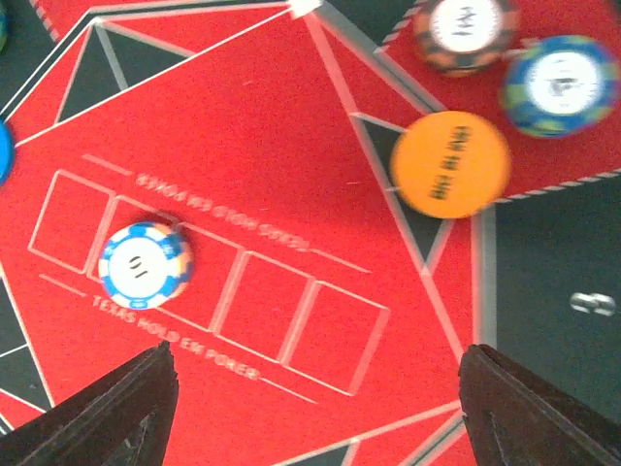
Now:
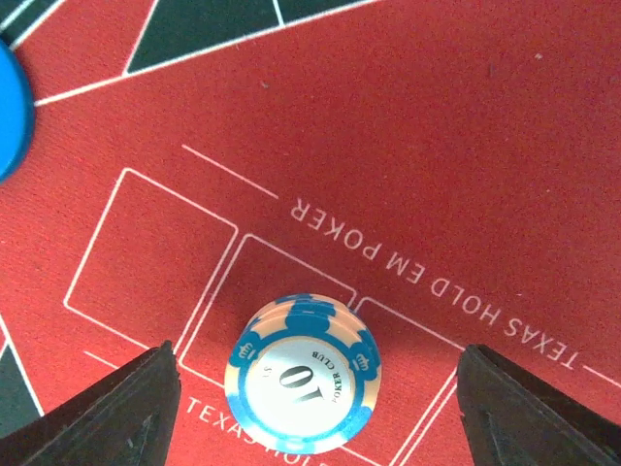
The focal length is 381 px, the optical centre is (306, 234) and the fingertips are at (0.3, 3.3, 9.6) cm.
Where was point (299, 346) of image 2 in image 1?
[134, 244]
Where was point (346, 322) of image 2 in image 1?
[161, 230]
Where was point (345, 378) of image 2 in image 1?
[158, 259]
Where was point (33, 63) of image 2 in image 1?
[14, 127]
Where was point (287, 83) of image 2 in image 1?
[130, 117]
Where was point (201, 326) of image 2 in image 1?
[97, 252]
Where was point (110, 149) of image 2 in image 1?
[49, 162]
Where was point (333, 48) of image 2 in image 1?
[150, 97]
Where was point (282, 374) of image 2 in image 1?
[128, 261]
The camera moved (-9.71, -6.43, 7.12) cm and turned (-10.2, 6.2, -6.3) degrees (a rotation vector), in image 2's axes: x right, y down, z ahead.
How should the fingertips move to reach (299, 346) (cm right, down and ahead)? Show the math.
Same point in image 1: (134, 244)
Lens distortion: small
With the camera's turn undone = (134, 244) rotated by (10.2, -6.2, 6.3) degrees = (82, 151)
Disparity in x = 82 − 299 = -217 px
Pixels from centre = 82 − 306 = -224 px
Depth = (focal length × move right − pixels from centre × move ahead) / disparity = (381 × (-9.71) − (-224) × 7.12) / (-217) = (-3699.51 − (-1594.88)) / (-217) = -2104.63 / (-217) = 9.7 cm
Right of the camera = (x − centre x) × depth / focal length = (299 − 306) × 9.7 / 381 = -0.2 cm
Down from the camera = (y − centre y) × depth / focal length = (346 − 234) × 9.7 / 381 = 2.9 cm
Offset = (right, down, depth) − fingertips = (-0.2, 2.9, 9.7) − (0.3, 3.3, 9.6) = (-0.5, -0.4, 0.1) cm
Would closing now pinch that exact spot? yes
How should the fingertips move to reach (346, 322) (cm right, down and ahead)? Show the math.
Same point in image 1: (161, 230)
Lens distortion: small
With the camera's turn undone = (161, 230) rotated by (10.2, -6.2, 6.3) degrees = (113, 140)
Disparity in x = 113 − 346 = -233 px
Pixels from centre = 113 − 306 = -193 px
Depth = (focal length × move right − pixels from centre × move ahead) / disparity = (381 × (-9.71) − (-193) × 7.12) / (-233) = (-3699.51 − (-1374.16)) / (-233) = -2325.35 / (-233) = 10.0 cm
Right of the camera = (x − centre x) × depth / focal length = (346 − 306) × 10.0 / 381 = 1.0 cm
Down from the camera = (y − centre y) × depth / focal length = (322 − 234) × 10.0 / 381 = 2.3 cm
Offset = (right, down, depth) − fingertips = (1.0, 2.3, 10.0) − (0.3, 3.3, 9.6) = (0.7, -1.0, 0.4) cm
Would closing now pinch that exact spot? maybe
